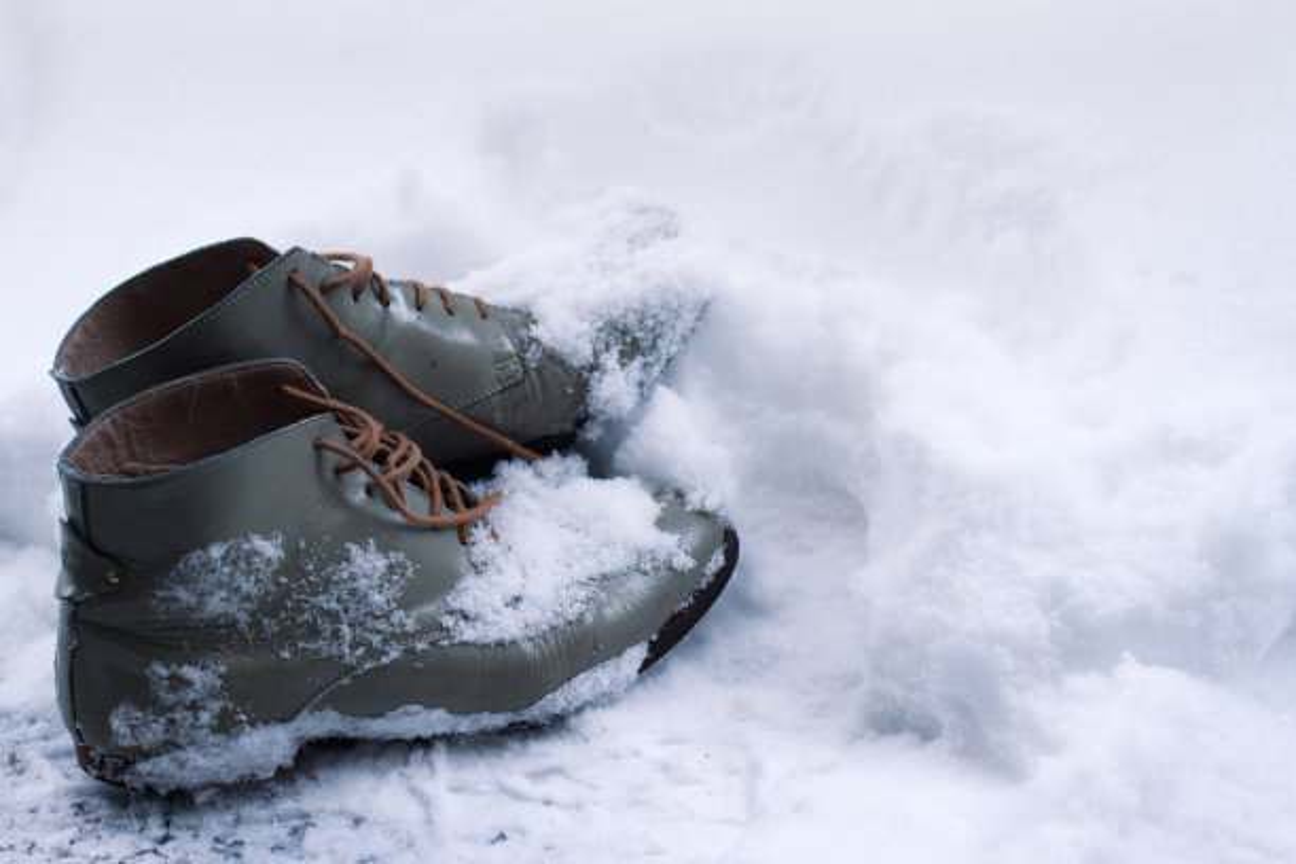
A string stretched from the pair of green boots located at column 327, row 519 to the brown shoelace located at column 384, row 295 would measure 15 centimetres.
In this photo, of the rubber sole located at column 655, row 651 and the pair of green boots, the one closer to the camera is the pair of green boots.
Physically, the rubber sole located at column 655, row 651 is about 28 centimetres in length.
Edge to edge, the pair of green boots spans 18 centimetres.
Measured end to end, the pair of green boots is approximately 25 centimetres.
